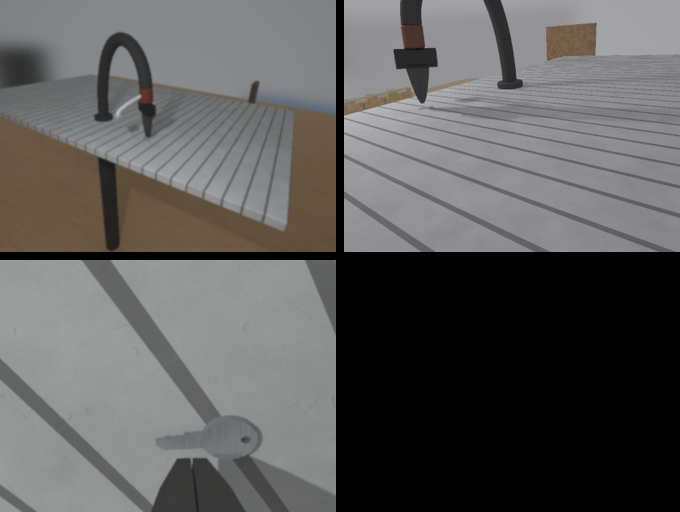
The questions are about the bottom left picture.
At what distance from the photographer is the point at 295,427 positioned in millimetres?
142

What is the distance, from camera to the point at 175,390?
0.437 ft

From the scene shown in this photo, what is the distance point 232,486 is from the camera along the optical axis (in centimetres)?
16.5

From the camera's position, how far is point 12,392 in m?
0.136

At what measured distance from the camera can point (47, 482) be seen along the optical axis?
0.168m

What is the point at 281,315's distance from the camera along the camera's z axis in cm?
11.4

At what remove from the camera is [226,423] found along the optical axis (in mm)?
138

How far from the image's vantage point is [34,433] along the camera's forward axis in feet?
0.488
